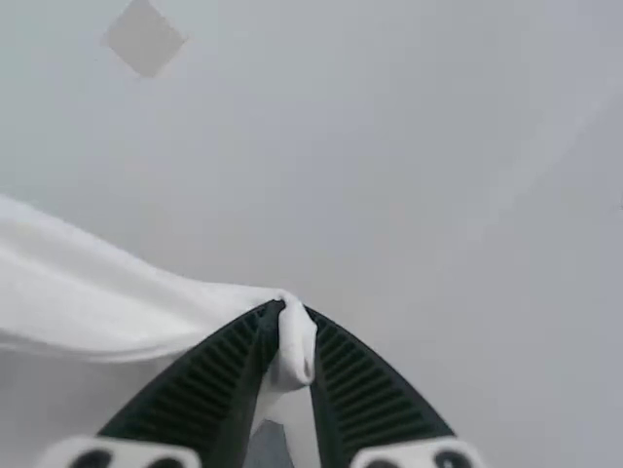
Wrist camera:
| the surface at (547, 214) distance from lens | 21.6 inches |
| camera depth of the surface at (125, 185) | 20.4 inches |
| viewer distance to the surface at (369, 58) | 20.3 inches |
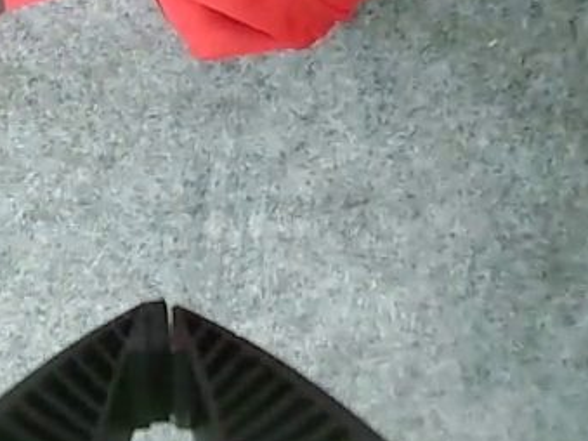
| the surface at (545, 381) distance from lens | 9.5 inches |
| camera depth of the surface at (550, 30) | 8.4 inches |
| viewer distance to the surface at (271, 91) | 8.4 inches |
